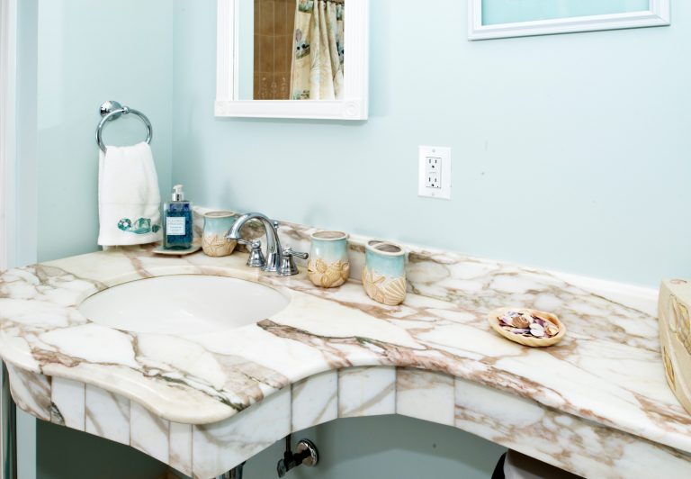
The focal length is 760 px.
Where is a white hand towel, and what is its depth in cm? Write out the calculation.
Position in the image: (128, 196)
Opposite edges: (126, 147), (130, 244)
Span in pixels = sqrt((130 - 126)^2 + (244 - 147)^2) = 97 px
True span: about 23.8 cm
Depth = focal length * true span / span in pixels = 760 * 23.8 / 97 = 186.5 cm
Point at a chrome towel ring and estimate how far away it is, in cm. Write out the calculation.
Position in the image: (116, 113)
Opposite edges: (98, 123), (148, 119)
Span in pixels = sqrt((148 - 98)^2 + (123 - 119)^2) = 50 px
True span: about 12.3 cm
Depth = focal length * true span / span in pixels = 760 * 12.3 / 50 = 187.0 cm
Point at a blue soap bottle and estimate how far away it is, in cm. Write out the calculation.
Position in the image: (177, 221)
Opposite edges: (176, 248), (178, 185)
Span in pixels = sqrt((178 - 176)^2 + (248 - 185)^2) = 63 px
True span: about 15.7 cm
Depth = focal length * true span / span in pixels = 760 * 15.7 / 63 = 189.4 cm
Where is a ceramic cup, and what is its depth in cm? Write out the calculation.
Position in the image: (384, 272)
Opposite edges: (379, 240), (390, 305)
Span in pixels = sqrt((390 - 379)^2 + (305 - 240)^2) = 66 px
True span: about 13.2 cm
Depth = focal length * true span / span in pixels = 760 * 13.2 / 66 = 152.0 cm
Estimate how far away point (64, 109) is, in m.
1.794
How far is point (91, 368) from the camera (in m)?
1.249
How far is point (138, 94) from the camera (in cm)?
195.0
